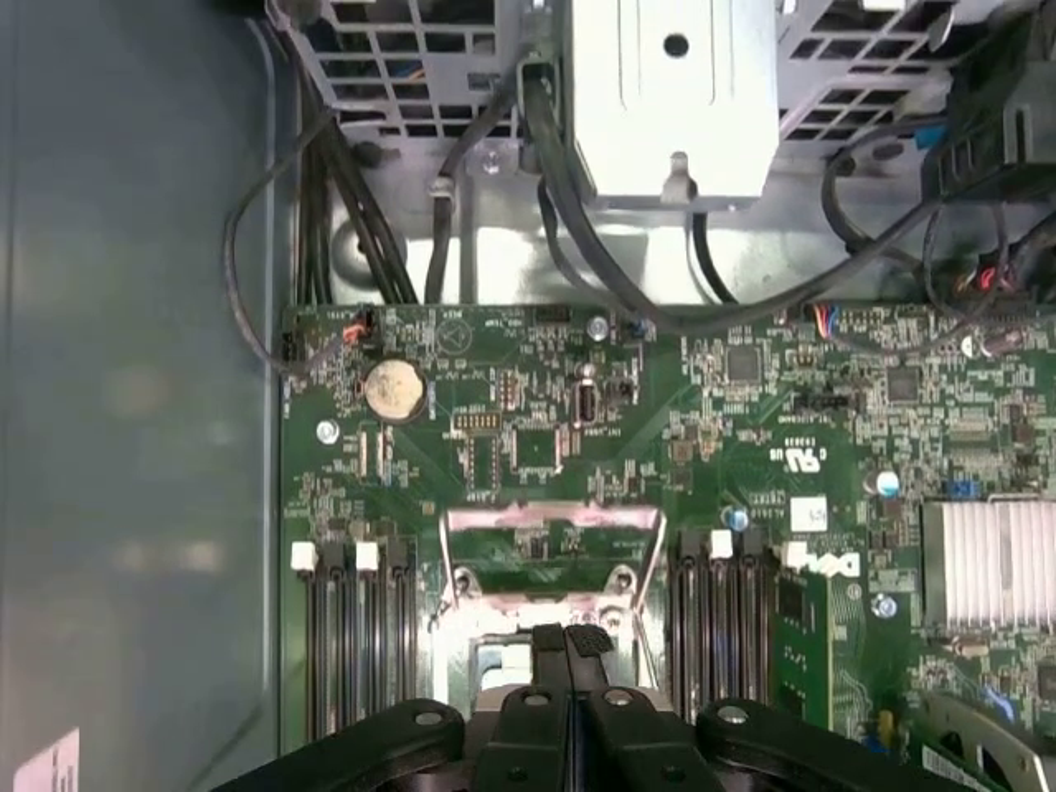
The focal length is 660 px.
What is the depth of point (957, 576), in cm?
22.0
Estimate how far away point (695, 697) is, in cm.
22.4
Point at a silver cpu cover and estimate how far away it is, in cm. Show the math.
Position in the image: (987, 551)
Edge pixels: (988, 503), (991, 628)
Size in pixels = √((991 - 988)² + (628 - 503)²) = 125 px
True size ≈ 4.2 cm
Depth = focal length · true size / size in pixels = 660 · 4.2 / 125 = 22.2 cm
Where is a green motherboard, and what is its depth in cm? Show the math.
Position in the image: (743, 499)
Edge pixels: (282, 527), (1037, 527)
Size in pixels = 1037 - 282 = 755 px
True size ≈ 26.1 cm
Depth = focal length · true size / size in pixels = 660 · 26.1 / 755 = 22.8 cm
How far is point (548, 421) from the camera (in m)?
0.23
